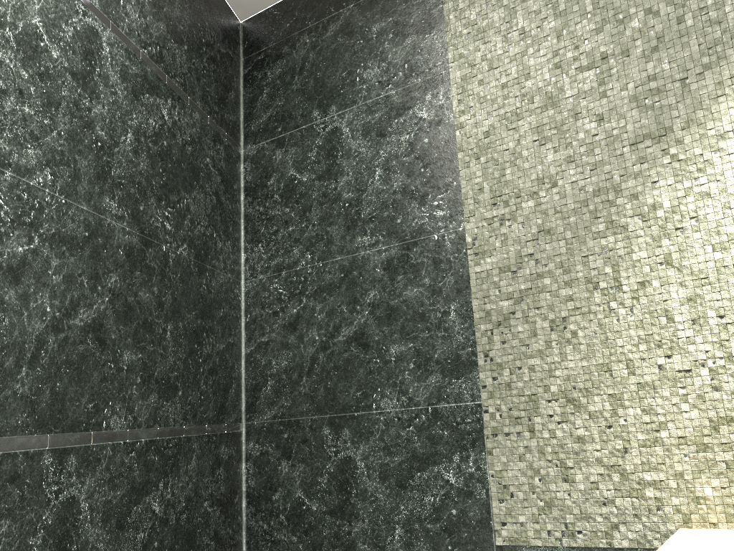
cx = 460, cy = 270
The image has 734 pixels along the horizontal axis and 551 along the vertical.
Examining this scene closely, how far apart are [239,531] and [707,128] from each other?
6.76 ft

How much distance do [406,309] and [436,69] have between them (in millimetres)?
831

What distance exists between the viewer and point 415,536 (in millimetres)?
1933

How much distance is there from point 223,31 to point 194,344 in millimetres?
1315

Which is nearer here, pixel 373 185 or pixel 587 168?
pixel 587 168

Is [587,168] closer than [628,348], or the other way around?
[628,348]

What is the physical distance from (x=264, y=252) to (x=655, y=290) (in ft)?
5.01

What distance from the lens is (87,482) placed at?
1.48m

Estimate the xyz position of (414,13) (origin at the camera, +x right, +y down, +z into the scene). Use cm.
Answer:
(-17, -92, 225)

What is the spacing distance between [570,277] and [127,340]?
123 centimetres

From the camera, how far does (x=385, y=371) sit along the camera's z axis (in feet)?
6.83

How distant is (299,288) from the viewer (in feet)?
7.67

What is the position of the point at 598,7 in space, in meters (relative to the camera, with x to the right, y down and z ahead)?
(0.41, -0.79, 1.87)

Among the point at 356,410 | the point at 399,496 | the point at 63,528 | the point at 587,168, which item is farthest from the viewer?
the point at 356,410

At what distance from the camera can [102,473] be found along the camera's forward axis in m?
1.54

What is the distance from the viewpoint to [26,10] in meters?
1.43

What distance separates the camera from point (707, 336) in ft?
5.19

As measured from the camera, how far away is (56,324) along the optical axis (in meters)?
1.43

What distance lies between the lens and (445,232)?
6.71ft

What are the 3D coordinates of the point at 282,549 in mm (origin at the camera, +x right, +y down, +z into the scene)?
(-626, 978, 2196)

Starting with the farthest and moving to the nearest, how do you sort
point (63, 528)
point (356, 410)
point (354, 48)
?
point (354, 48) > point (356, 410) > point (63, 528)

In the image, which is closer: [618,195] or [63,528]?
[63,528]

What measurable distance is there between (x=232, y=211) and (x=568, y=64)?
1.41m
